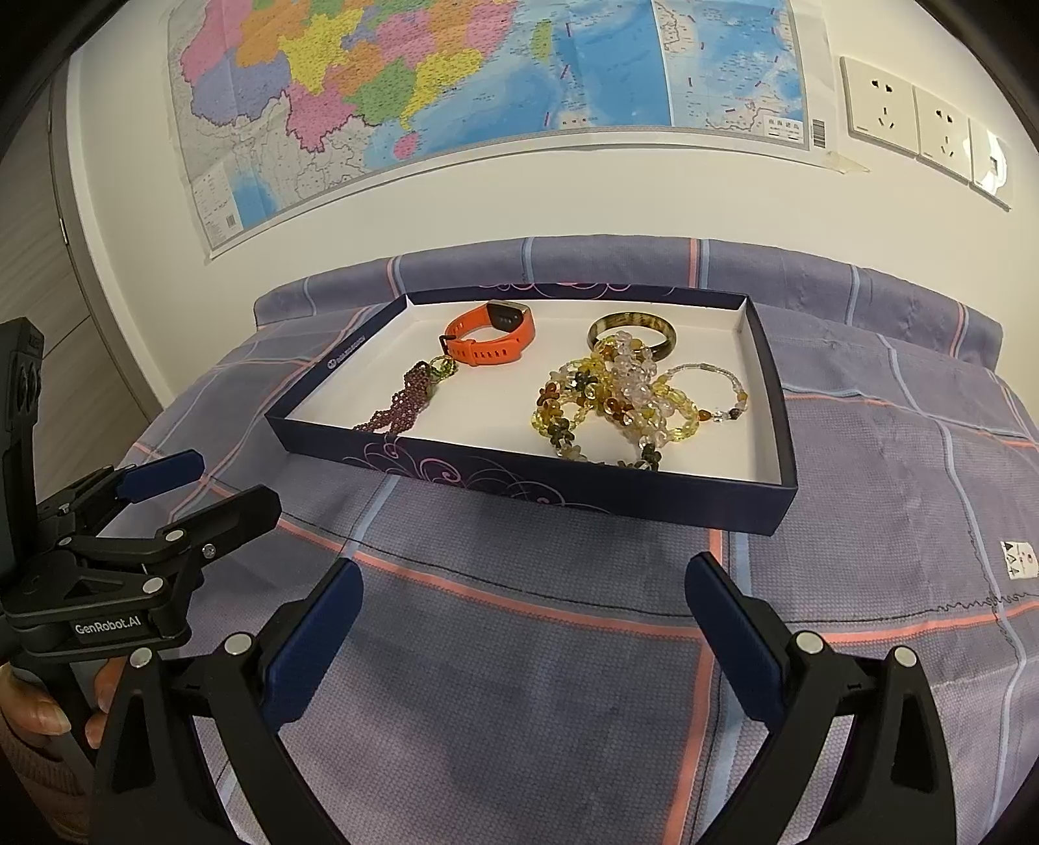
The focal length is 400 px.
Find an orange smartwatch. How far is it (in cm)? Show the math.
Position in the image: (510, 318)
Edges: (439, 338), (533, 327)
Apparent size = √((533 - 439)² + (338 - 327)²) = 95 px
True size ≈ 6.8 cm
Distance from the camera = focal length · true size / apparent size = 400 · 6.8 / 95 = 28.6 cm
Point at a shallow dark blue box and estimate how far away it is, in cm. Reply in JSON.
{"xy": [669, 497], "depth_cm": 14.6}
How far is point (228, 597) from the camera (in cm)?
15.8
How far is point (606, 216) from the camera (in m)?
0.333
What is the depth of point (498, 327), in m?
0.307
